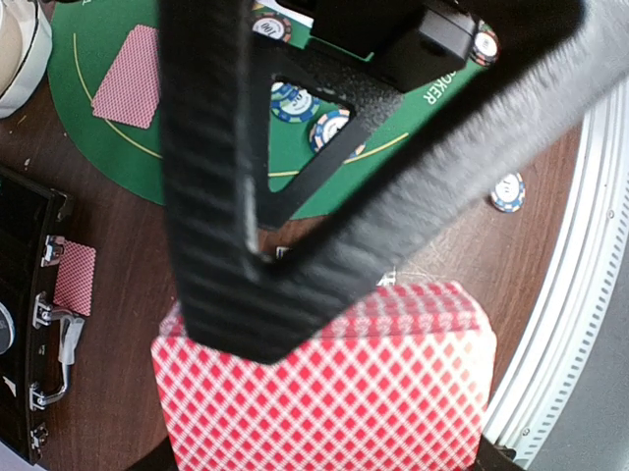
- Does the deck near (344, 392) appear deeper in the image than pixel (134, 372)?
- No
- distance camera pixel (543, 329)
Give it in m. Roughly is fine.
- 0.29 meters
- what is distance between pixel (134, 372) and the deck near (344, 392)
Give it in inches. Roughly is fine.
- 11 inches
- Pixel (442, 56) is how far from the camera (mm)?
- 78 millimeters
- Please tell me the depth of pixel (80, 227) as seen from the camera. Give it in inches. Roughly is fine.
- 9 inches
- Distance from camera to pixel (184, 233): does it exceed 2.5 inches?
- No
